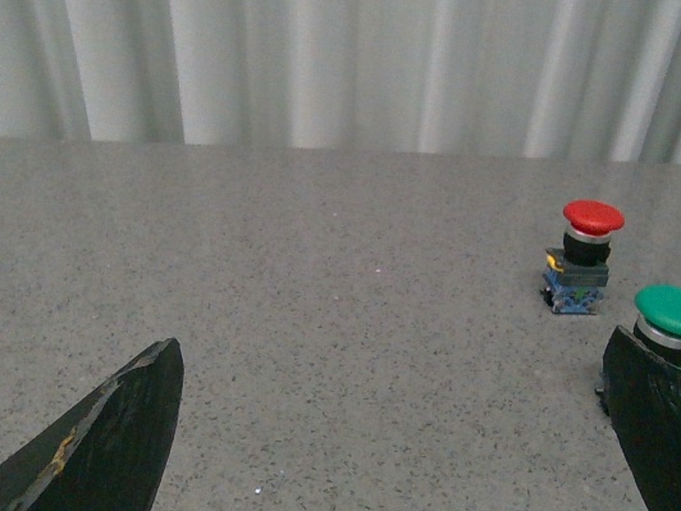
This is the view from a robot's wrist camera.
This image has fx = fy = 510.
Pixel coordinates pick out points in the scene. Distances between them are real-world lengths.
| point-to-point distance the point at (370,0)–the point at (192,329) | 17.4 in. |
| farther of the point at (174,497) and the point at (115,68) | The point at (115,68). |
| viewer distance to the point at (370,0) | 23.0 in. |
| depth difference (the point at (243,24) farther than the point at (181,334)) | 10.5 in. |
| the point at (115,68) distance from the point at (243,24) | 6.7 in. |
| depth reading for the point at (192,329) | 13.6 in. |
